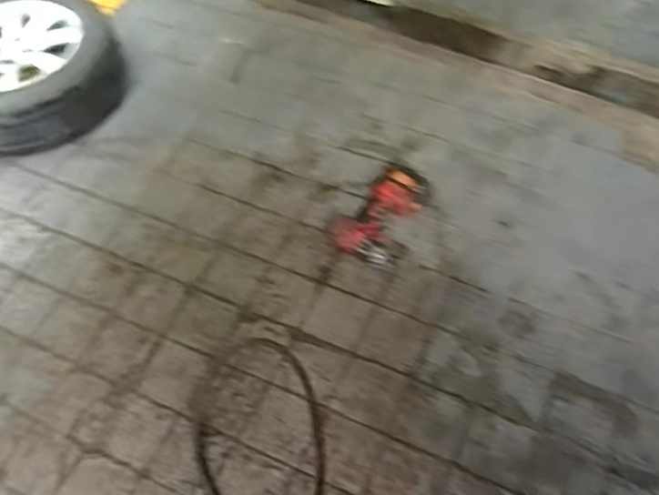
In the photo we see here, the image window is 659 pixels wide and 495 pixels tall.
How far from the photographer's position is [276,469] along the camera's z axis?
1.445 meters

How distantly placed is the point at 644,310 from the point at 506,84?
2.758ft

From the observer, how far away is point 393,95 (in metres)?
2.082

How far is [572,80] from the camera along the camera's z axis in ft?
6.816

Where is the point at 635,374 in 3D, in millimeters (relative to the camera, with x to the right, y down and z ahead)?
(694, 288, 1477)

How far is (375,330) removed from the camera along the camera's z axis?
1623 millimetres

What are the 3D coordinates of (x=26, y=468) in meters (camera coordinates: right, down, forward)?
(-0.674, 0.492, 1.452)

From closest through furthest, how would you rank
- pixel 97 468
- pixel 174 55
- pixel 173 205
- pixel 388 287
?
pixel 97 468 < pixel 388 287 < pixel 173 205 < pixel 174 55

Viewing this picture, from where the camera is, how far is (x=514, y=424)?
4.843ft

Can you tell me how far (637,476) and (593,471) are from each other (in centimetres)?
8.8

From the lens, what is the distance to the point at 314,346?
158.9cm

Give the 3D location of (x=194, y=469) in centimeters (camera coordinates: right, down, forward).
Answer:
(-29.8, 48.9, 143.7)

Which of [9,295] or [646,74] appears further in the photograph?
[646,74]

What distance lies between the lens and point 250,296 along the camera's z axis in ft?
5.454

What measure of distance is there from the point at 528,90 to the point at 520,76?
90 millimetres

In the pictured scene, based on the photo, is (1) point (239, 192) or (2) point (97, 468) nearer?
(2) point (97, 468)

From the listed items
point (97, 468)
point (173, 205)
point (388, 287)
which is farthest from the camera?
point (173, 205)

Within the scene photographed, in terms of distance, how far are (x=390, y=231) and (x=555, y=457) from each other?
2.205 ft

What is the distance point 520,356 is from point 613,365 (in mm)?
206

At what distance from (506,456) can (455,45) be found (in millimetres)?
1376

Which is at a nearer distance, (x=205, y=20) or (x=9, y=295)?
(x=9, y=295)

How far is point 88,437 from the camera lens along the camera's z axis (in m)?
1.506

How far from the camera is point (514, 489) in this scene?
54.80 inches
